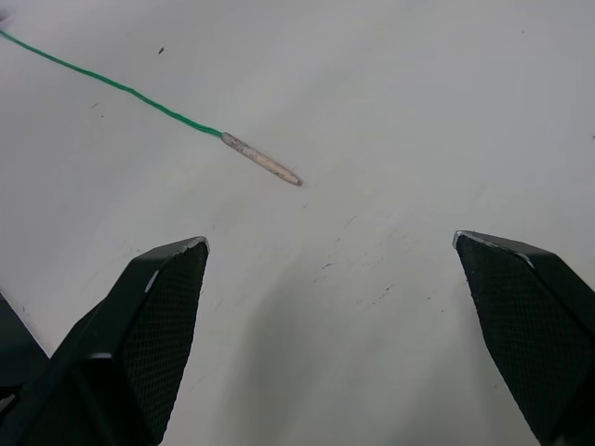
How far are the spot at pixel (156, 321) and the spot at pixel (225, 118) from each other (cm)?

13.2

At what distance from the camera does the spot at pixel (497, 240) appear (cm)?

8.9

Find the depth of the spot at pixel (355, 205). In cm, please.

14.1

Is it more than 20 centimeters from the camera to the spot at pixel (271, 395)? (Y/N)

N.

